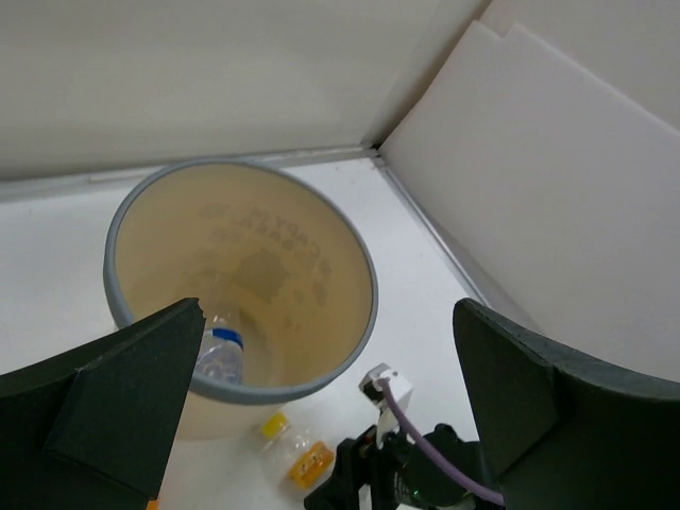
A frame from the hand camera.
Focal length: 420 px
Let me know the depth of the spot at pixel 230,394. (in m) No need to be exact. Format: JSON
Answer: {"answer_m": 0.30}
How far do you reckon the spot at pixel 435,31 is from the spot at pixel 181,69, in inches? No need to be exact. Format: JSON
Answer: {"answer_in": 20}
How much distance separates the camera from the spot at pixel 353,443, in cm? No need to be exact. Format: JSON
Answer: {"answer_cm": 42}
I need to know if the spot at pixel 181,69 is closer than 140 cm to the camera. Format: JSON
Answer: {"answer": true}
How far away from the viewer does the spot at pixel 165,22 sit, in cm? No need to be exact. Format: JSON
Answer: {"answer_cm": 52}
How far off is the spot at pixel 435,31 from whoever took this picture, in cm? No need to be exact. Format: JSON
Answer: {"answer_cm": 81}
